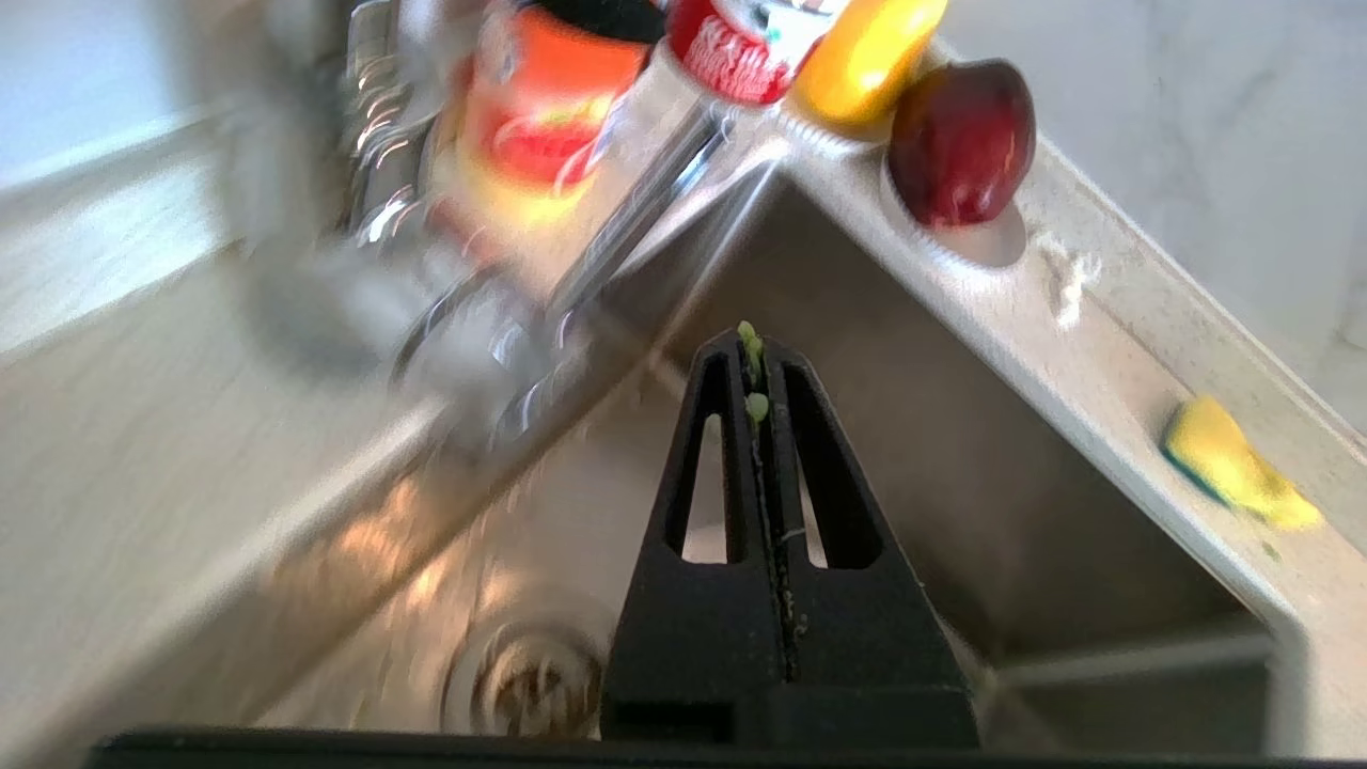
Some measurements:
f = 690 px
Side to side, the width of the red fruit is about 8.0 cm.
